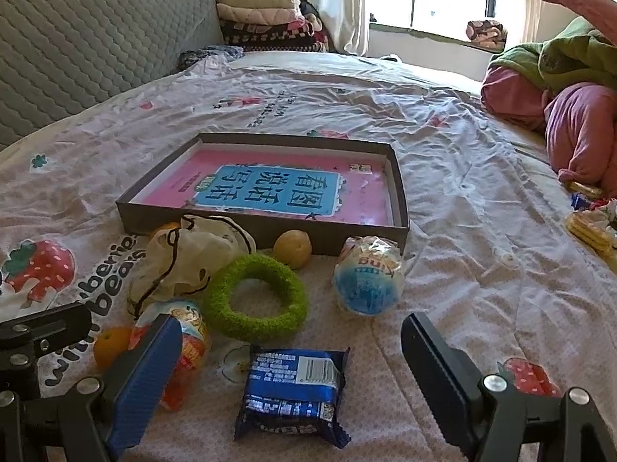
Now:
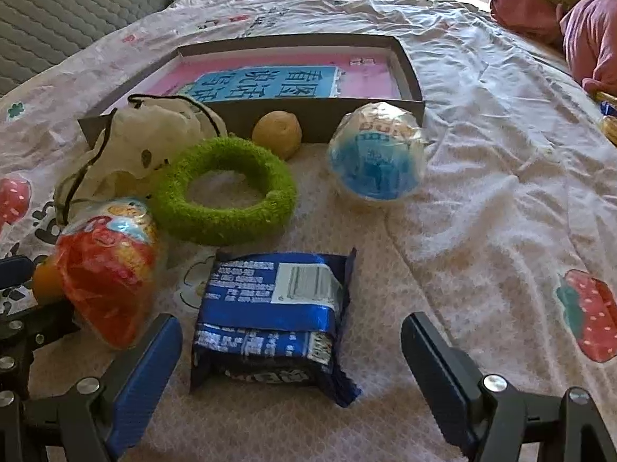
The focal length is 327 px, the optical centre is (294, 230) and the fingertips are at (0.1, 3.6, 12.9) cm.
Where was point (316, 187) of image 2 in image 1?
[322, 297]
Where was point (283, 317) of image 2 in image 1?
[303, 392]
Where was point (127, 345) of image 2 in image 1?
[179, 408]
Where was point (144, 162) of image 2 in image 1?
[201, 277]
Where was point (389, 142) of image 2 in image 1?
[378, 275]
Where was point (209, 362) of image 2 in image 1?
[251, 420]
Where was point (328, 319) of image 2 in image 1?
[332, 394]
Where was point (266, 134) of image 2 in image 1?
[285, 249]
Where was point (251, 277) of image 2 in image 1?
[280, 365]
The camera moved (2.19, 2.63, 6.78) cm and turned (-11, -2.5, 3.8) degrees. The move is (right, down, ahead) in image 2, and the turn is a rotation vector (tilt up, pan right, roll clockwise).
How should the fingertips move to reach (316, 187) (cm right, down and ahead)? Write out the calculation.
In image 1: (322, 297)
Lens distortion: small
Without the rotation = (322, 297) rotated by (11, 2.5, -3.8) degrees = (338, 231)
Parallax in y = 231 - 187 = 44 px
Pixels from centre = 231 - 230 = 1 px
Depth = (focal length * move down - pixels from centre * move ahead) / parallax = (327 * 2.63 - 1 * 6.78) / 44 = (860.01 - 6.78) / 44 = 853.23 / 44 = 19.4 cm
Right of the camera = (x - centre x) * depth / focal length = (316 - 294) * 19.4 / 327 = 1.3 cm
Down from the camera = (y - centre y) * depth / focal length = (187 - 230) * 19.4 / 327 = -2.6 cm
From the fingertips = (right, down, depth) - fingertips = (1.3, -2.6, 19.4) - (0.1, 3.6, 12.9) = (1.2, -6.2, 6.5) cm
Between the fingers? no
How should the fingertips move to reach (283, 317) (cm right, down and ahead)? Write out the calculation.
In image 1: (303, 392)
Lens distortion: too large to triangulate
Depth: about 11.5 cm
Right of the camera = (x - centre x) * depth / focal length = (283 - 294) * 11.5 / 327 = -0.4 cm
Down from the camera = (y - centre y) * depth / focal length = (317 - 230) * 11.5 / 327 = 3.1 cm
From the fingertips = (right, down, depth) - fingertips = (-0.4, 3.1, 11.5) - (0.1, 3.6, 12.9) = (-0.5, -0.5, -1.4) cm
Between the fingers? yes
